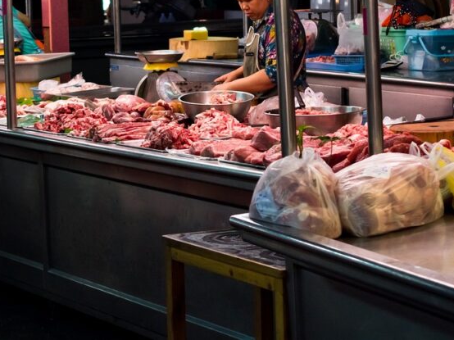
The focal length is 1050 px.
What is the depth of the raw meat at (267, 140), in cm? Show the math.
Opposite edges: (251, 139), (280, 139)
Physical size ≈ 13.4 cm
Size in pixels = 280 − 251 = 29 px
Depth = focal length × physical size ÷ size in pixels = 1050 × 13.4 ÷ 29 = 485.2 cm
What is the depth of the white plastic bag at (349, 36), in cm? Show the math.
Opposite edges: (340, 12), (340, 55)
Physical size ≈ 33.1 cm
Size in pixels = 55 − 12 = 43 px
Depth = focal length × physical size ÷ size in pixels = 1050 × 33.1 ÷ 43 = 808.3 cm
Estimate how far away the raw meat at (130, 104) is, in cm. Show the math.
Opposite edges: (114, 103), (150, 103)
Physical size ≈ 21.4 cm
Size in pixels = 150 − 114 = 36 px
Depth = focal length × physical size ÷ size in pixels = 1050 × 21.4 ÷ 36 = 624.2 cm
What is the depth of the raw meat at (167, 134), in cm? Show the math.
Opposite edges: (143, 140), (194, 140)
Physical size ≈ 25.8 cm
Size in pixels = 194 − 143 = 51 px
Depth = focal length × physical size ÷ size in pixels = 1050 × 25.8 ÷ 51 = 531.2 cm
